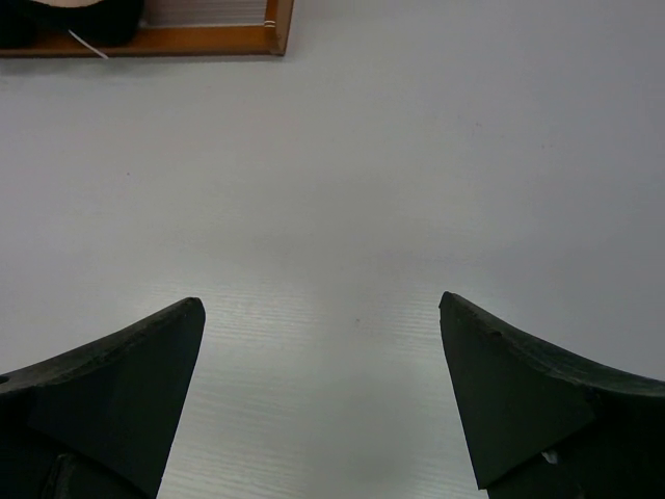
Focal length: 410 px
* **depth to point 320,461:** 29.8 cm
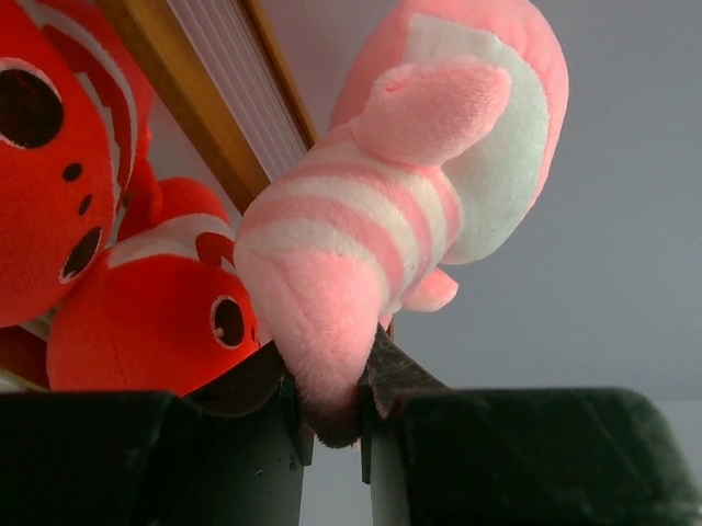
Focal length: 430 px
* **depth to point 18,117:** 11.1 cm
